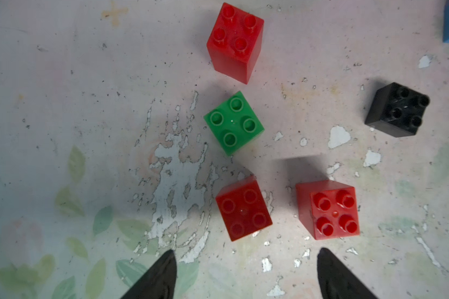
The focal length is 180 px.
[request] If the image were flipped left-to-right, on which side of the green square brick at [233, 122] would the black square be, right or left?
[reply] left
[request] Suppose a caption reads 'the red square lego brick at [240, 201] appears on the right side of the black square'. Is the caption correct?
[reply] no
